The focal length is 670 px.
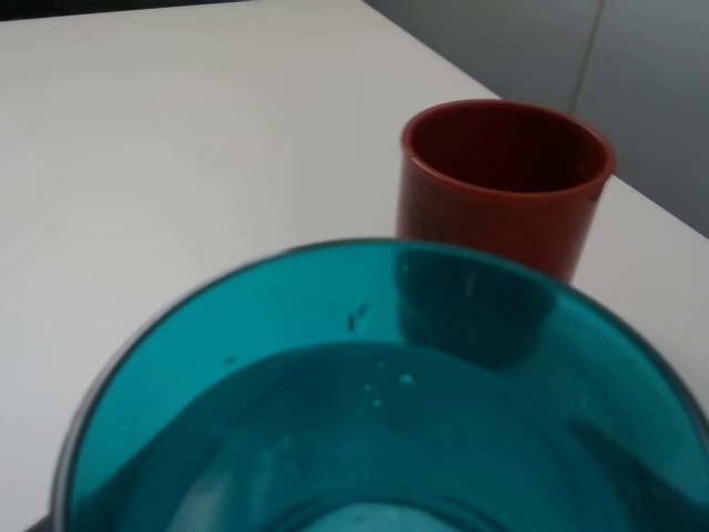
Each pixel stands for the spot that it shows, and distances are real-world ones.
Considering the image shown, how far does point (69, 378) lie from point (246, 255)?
0.337 feet

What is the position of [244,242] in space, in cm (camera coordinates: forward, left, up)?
(34.7, 5.8, 1.3)

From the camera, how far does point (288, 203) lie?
375 mm

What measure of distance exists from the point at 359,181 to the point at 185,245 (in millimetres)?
110

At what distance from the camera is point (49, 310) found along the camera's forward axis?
0.987 ft

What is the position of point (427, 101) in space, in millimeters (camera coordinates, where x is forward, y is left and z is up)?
(478, -49, 117)

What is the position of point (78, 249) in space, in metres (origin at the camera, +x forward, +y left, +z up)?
(0.336, 0.138, 0.009)

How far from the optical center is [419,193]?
247mm

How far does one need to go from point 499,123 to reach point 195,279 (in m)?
0.157

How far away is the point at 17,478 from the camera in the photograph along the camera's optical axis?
0.235 metres

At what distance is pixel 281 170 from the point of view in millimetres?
403

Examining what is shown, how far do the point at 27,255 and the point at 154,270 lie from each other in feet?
0.208

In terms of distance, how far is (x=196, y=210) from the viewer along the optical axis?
36.7 cm

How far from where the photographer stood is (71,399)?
0.263 m

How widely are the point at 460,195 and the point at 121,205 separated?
21.1 centimetres

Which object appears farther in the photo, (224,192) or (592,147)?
(224,192)

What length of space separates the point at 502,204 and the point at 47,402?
0.186 meters

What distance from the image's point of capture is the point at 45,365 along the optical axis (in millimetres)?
276

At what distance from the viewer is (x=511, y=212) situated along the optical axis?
23.2 centimetres

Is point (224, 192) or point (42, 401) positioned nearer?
point (42, 401)
